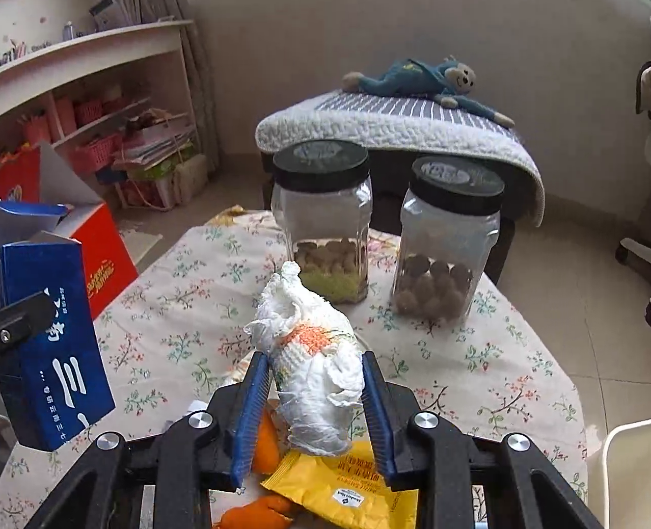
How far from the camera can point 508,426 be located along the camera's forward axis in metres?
0.23

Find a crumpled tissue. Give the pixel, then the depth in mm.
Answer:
(315, 365), 100 mm

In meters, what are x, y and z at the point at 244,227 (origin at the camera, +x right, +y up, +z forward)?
(-0.125, 0.059, 0.473)

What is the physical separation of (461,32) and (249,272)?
1021 millimetres

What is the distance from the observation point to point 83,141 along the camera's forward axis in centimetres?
91.8

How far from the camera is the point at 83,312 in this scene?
0.13 meters

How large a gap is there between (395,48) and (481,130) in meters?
0.61

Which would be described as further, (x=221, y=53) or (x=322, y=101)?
(x=221, y=53)

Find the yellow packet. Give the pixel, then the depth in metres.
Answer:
[356, 497], 0.173 metres

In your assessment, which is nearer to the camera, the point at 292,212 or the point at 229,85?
the point at 292,212

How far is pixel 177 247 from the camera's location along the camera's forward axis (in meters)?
0.47

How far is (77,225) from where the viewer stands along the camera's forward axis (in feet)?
1.79

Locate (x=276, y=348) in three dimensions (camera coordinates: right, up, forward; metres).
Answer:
(-0.018, -0.031, 0.112)

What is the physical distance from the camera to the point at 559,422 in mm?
218

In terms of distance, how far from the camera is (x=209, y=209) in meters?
1.10

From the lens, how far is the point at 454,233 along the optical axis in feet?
0.86

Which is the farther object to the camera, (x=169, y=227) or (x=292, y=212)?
(x=169, y=227)

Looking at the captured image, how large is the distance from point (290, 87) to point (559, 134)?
1022mm

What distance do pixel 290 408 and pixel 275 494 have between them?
161 millimetres
